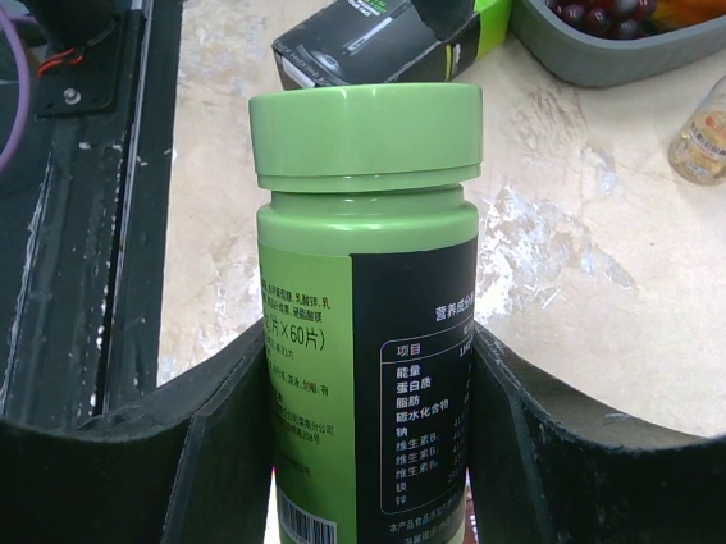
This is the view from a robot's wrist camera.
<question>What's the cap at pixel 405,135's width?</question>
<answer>0.017 meters.</answer>
